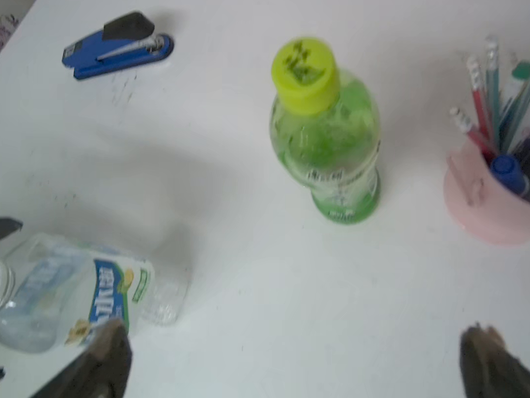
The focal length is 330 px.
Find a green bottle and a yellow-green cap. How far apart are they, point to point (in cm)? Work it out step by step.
Green bottle: at (325, 118), depth ≈ 19.4 cm
Yellow-green cap: at (306, 77), depth ≈ 17.9 cm
Offset across the image ≈ 2.3 cm
Depth offset = 19.4 - 17.9 = 1.5 cm
Total distance = √(offset across the image² + depth offset²) = √(2.3² + 1.5²) = 2.7 cm
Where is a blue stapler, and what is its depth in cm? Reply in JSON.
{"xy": [125, 44], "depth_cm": 44.6}
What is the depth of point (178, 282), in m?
0.35
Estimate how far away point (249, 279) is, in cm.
34.0
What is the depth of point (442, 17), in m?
0.40
